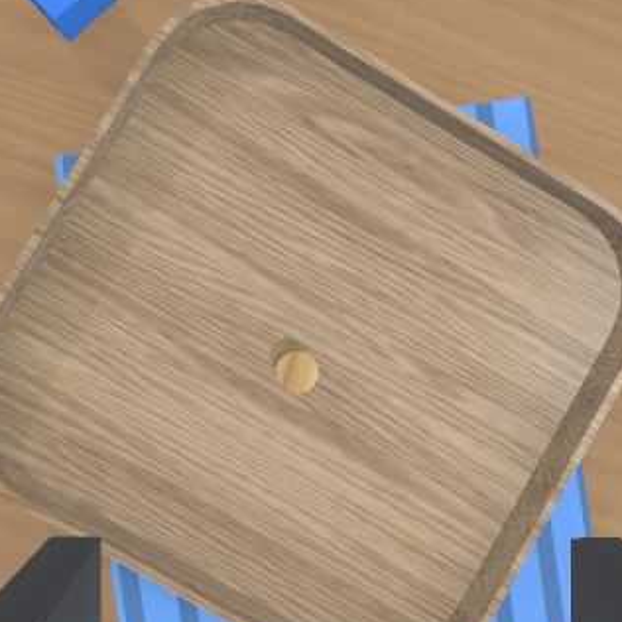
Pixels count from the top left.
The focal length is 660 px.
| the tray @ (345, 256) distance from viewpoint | 375 mm. |
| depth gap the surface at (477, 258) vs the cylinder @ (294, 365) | 65 mm. |
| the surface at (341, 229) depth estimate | 374 mm. |
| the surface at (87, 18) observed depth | 344 mm. |
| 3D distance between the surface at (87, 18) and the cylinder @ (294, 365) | 218 mm. |
